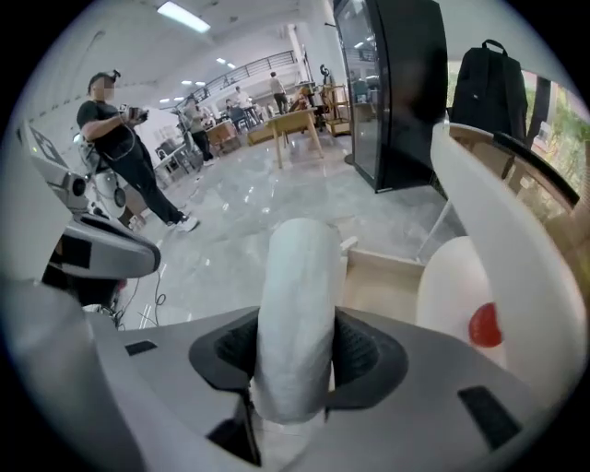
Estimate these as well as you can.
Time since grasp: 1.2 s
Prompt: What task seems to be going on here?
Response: The gripper seems to be picking up or moving a white, rounded object.

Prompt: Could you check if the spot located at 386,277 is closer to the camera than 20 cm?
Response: Nope

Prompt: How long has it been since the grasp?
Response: 1.2 s

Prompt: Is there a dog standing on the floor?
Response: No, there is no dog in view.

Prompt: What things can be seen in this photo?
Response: Gripper, white rounded object, people, wooden table, black cabinet, backpack, chair

